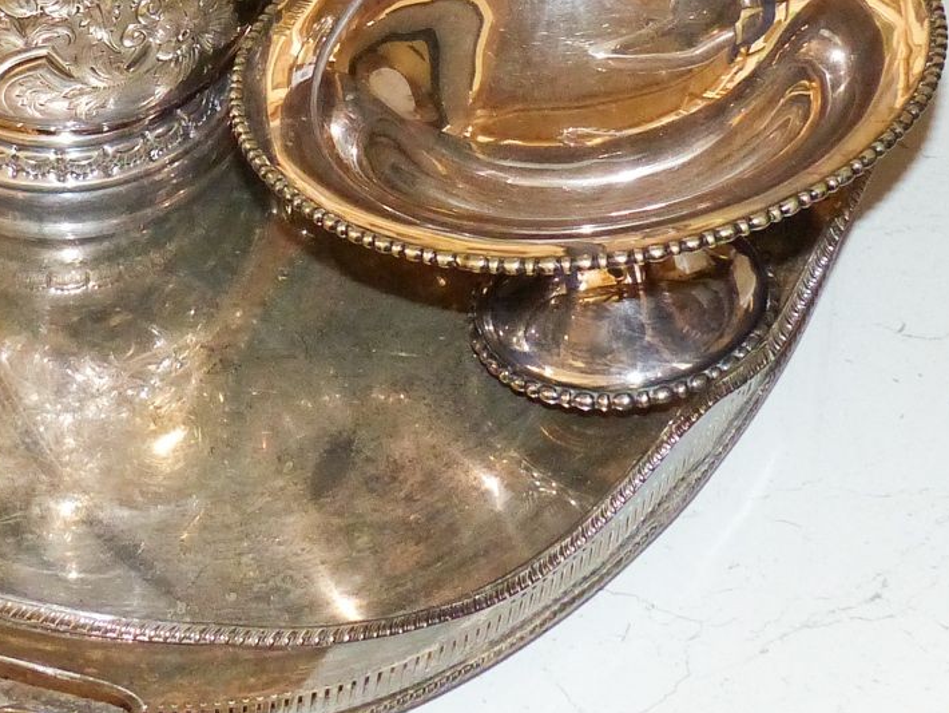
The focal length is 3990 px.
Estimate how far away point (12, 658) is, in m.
1.256
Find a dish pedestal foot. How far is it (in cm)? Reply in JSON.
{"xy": [620, 331], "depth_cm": 131.3}
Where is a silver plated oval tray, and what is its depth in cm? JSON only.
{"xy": [54, 361], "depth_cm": 131.4}
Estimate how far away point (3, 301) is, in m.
1.327
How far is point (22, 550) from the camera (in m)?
1.269
